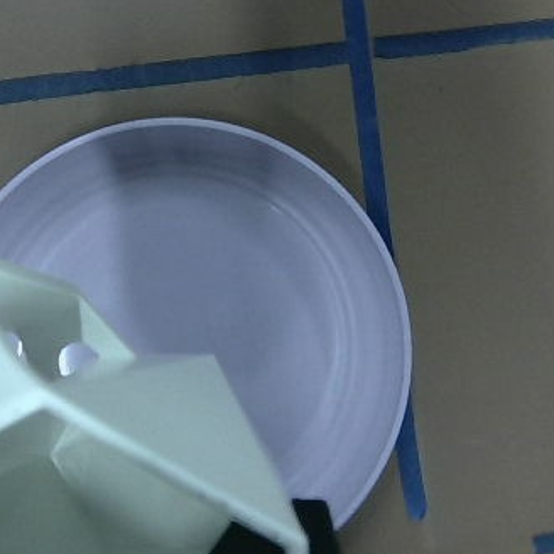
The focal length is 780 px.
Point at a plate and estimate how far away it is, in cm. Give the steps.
Position in the image: (205, 237)
Endpoints: (65, 145), (404, 407)
Apparent size = sqrt((404 - 65)^2 + (407 - 145)^2) = 428 px
True size ≈ 17.9 cm
Distance from the camera = focal length * true size / apparent size = 780 * 17.9 / 428 = 32.6 cm
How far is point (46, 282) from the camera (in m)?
0.242
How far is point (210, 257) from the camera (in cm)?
34.4
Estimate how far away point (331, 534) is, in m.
0.141
